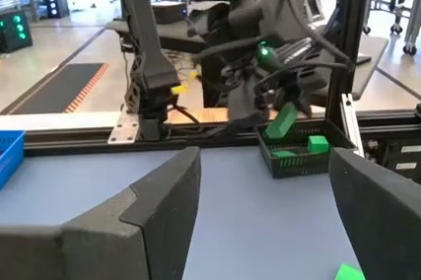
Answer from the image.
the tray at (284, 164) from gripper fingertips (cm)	42.9
